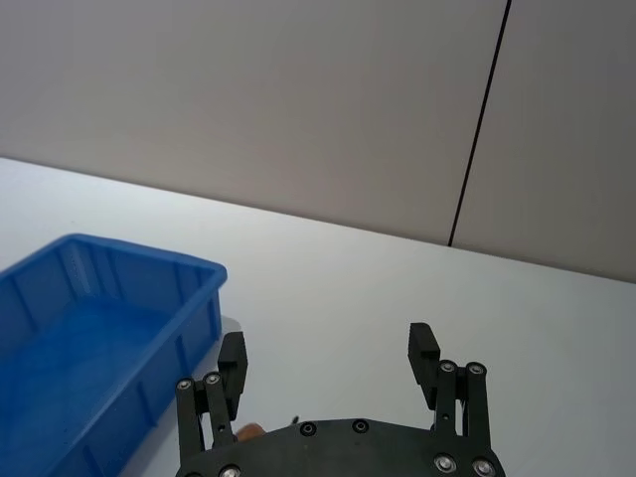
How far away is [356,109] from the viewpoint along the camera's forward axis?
0.492 meters

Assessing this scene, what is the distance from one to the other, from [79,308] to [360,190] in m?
0.363

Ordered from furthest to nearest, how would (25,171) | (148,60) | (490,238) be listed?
(25,171) > (148,60) > (490,238)

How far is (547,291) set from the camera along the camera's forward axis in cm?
45.5

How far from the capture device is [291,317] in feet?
1.296

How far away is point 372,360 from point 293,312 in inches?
3.76

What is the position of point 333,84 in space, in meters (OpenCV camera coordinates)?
(0.021, -0.192, 0.487)

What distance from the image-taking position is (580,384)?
1.116 ft

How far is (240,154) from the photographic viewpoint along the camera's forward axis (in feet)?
1.900

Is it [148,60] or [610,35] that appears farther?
[148,60]

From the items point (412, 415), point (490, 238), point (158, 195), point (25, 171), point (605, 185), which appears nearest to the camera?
point (412, 415)

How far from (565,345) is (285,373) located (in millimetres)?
275

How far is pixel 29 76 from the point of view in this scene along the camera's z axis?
0.638 m

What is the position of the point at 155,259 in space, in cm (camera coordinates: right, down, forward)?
(-14.7, 1.9, 35.7)

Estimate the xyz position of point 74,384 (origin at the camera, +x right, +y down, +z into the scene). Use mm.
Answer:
(-197, 118, 316)

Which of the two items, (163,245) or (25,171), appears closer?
(163,245)

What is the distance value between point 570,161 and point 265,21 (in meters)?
0.394

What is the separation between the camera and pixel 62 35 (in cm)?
58.0

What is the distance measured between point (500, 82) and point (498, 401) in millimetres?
327

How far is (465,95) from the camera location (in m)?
0.443

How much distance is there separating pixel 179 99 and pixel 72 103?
214mm

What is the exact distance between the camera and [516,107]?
43.1cm
